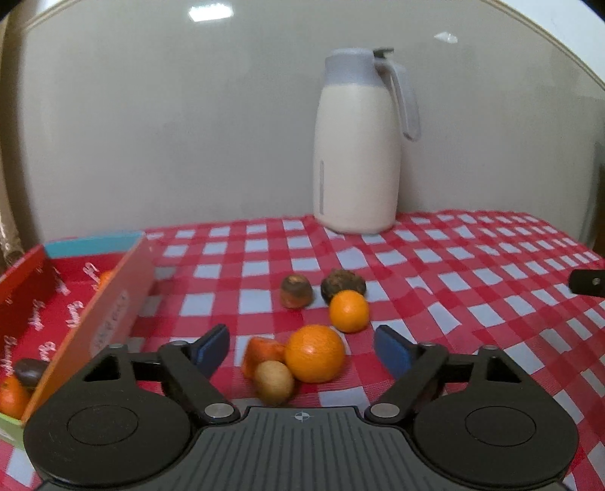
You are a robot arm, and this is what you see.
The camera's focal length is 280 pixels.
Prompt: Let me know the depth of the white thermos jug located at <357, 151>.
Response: Roughly 33.9cm

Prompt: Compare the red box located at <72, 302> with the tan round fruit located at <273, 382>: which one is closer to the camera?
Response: The tan round fruit

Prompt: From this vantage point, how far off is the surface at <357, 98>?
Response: Roughly 31.0cm

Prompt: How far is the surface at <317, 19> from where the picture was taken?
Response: Roughly 35.3cm

